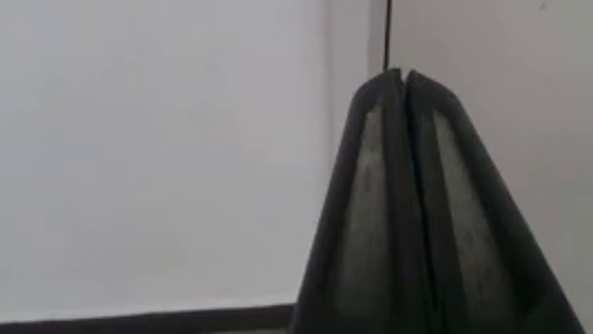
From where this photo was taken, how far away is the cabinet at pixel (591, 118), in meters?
0.469 meters
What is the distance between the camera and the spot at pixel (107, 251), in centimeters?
99.4 centimeters
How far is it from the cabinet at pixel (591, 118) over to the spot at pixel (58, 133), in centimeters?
60.7 centimeters
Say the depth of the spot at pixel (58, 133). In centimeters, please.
84.9 centimeters
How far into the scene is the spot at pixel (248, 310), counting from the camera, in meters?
1.095 meters
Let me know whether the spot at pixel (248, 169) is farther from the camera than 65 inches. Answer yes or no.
no
